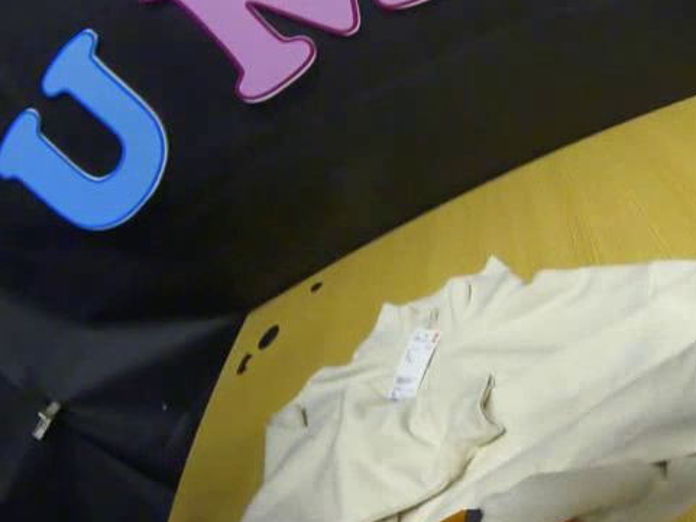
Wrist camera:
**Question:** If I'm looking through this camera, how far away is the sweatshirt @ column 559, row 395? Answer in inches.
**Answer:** 12.1 in

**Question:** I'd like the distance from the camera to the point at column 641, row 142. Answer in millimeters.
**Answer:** 517 mm

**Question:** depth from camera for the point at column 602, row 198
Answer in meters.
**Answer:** 0.483 m

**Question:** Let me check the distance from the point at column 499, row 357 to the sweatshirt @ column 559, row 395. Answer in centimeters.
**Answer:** 8.8 cm

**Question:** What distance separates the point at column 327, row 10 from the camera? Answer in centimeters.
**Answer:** 47.3 cm

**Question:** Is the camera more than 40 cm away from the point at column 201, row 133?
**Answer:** yes

